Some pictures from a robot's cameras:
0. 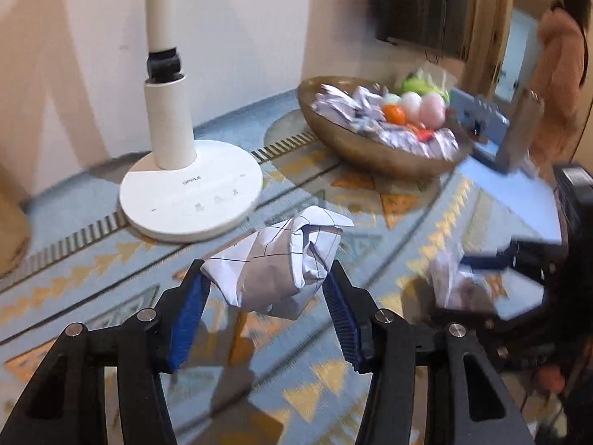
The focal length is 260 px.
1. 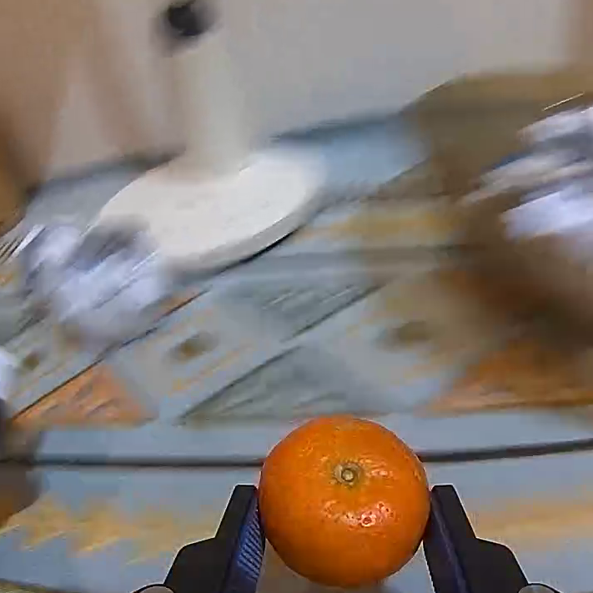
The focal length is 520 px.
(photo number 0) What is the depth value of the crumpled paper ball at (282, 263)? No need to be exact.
10 cm.
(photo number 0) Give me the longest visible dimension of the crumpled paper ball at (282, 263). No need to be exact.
6 cm.
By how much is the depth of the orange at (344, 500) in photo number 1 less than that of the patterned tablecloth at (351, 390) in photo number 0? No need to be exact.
3 cm.
